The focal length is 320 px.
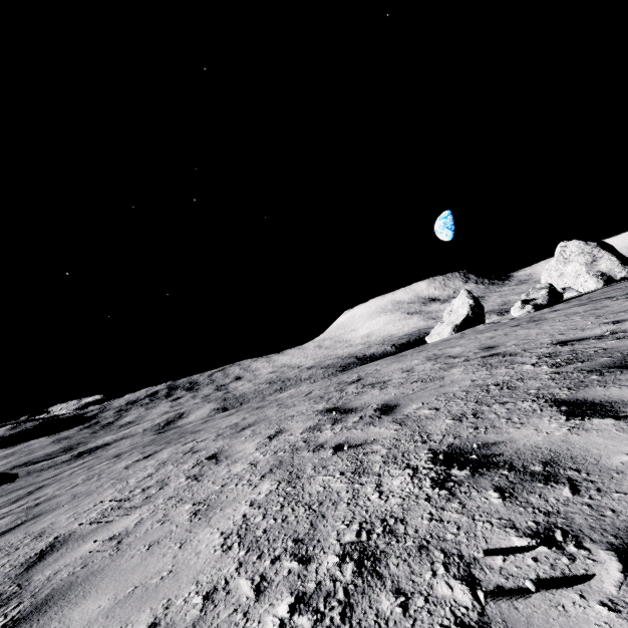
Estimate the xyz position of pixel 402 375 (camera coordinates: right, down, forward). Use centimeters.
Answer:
(206, 146, 746)

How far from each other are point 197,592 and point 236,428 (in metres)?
6.40

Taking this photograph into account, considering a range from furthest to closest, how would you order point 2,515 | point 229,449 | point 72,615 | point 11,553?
point 2,515 > point 229,449 > point 11,553 > point 72,615

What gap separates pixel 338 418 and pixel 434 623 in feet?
12.4

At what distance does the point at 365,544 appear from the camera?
1.64 metres

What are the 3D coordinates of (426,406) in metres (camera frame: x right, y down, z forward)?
(1.32, 1.10, 3.78)

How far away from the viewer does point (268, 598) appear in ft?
4.85

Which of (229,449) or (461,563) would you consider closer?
(461,563)

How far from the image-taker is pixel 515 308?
16.8m

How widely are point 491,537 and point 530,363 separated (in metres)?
3.62

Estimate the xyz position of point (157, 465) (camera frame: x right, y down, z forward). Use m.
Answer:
(-2.99, 2.91, 6.08)

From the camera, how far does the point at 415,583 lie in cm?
129

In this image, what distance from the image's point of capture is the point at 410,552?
147 cm

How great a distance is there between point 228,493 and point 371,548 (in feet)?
6.30

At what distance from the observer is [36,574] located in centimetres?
270

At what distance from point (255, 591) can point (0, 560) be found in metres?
3.85

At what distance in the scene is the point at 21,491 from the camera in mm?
10108

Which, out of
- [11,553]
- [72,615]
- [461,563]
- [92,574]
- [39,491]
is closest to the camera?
[461,563]

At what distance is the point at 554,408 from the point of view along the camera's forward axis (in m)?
2.52

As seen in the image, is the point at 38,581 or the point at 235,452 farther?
the point at 235,452

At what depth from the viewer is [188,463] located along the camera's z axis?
205 inches

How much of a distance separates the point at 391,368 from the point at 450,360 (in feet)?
10.0

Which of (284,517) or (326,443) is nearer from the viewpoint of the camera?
(284,517)
